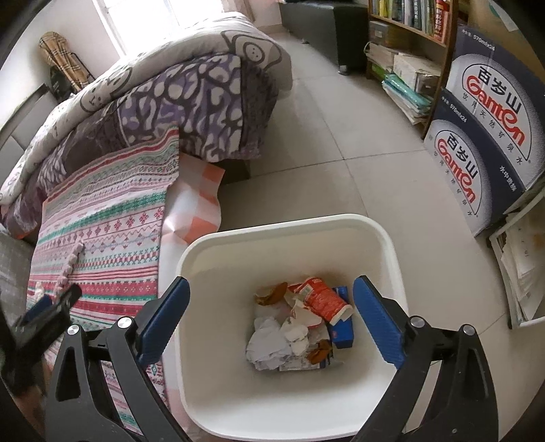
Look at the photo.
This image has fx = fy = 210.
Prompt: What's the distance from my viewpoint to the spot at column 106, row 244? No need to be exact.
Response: 10 inches

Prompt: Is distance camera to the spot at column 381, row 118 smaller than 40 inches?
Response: Yep

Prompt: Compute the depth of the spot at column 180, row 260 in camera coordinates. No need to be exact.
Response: 8 inches

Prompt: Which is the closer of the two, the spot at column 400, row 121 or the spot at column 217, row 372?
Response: The spot at column 217, row 372

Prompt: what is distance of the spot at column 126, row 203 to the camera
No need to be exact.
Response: 10 inches

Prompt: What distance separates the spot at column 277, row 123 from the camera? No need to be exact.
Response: 27 inches

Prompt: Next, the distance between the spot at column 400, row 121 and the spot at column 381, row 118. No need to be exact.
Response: 3 inches

